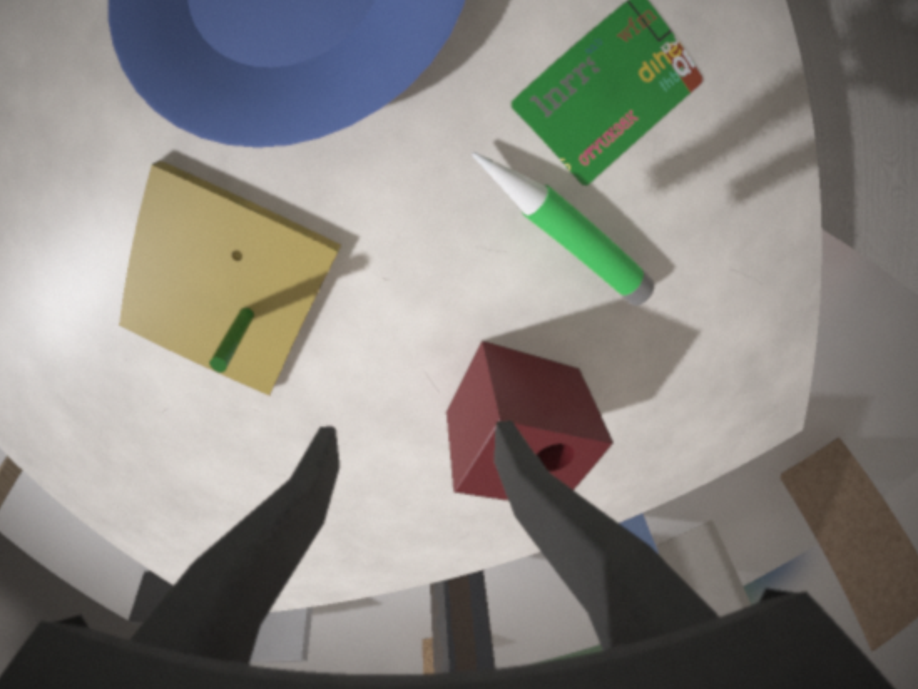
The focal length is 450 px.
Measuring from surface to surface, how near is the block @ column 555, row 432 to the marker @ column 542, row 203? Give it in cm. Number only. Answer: 5.2
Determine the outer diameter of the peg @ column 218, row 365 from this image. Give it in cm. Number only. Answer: 0.9
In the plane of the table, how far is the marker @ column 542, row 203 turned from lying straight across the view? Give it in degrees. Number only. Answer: 37
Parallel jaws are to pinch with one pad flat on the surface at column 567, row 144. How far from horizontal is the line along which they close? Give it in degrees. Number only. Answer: 90
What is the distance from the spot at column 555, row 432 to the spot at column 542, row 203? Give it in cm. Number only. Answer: 10.2
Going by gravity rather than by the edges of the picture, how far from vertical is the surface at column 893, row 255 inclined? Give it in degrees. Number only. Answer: 0
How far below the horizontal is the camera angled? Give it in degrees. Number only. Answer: 55
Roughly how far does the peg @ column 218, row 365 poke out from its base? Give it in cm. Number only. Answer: 4.3
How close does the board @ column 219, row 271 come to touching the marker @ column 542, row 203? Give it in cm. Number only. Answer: 7.4
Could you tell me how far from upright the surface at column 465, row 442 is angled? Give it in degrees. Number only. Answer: 0
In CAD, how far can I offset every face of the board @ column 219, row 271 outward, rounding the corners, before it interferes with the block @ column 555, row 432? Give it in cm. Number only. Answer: 8.9
